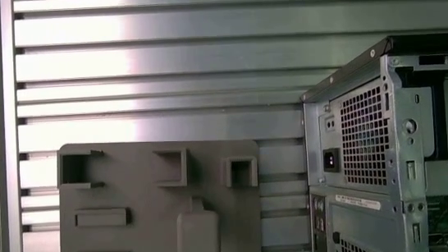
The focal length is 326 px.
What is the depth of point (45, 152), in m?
0.360
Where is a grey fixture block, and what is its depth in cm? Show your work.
Location: (154, 203)
Edges: (59, 241), (260, 235)
Size in pixels = √((260 - 59)² + (241 - 235)²) = 201 px
Physical size ≈ 21.9 cm
Depth = focal length · physical size / size in pixels = 326 · 21.9 / 201 = 35.5 cm
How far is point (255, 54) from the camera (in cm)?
36.9
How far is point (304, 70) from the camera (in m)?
0.370
